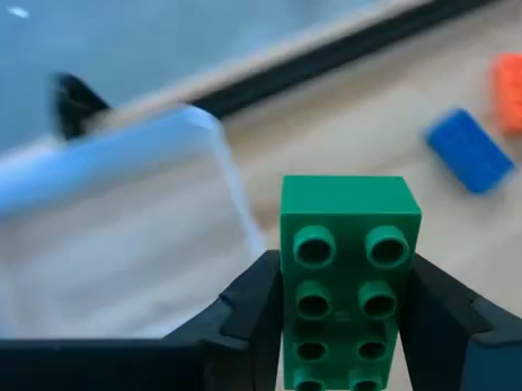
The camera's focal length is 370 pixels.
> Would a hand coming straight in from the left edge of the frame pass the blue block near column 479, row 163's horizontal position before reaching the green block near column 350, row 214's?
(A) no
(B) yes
A
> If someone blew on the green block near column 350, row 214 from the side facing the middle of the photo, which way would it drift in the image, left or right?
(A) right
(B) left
A
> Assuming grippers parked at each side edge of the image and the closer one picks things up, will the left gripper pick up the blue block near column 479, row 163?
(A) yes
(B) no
B
